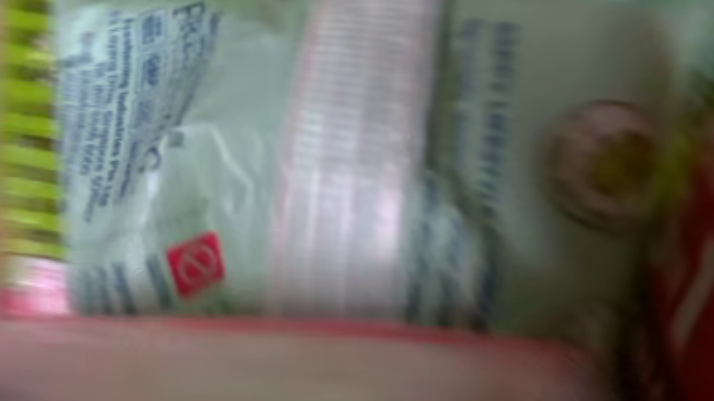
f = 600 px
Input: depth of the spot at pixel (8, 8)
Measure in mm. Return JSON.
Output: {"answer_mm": 107}
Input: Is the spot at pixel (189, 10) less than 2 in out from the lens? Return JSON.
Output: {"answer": false}
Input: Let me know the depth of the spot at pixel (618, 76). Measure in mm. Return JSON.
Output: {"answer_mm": 88}
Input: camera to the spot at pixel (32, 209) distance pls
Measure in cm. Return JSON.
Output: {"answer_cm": 11.7}
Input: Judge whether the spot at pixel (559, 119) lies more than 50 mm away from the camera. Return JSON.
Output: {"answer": true}
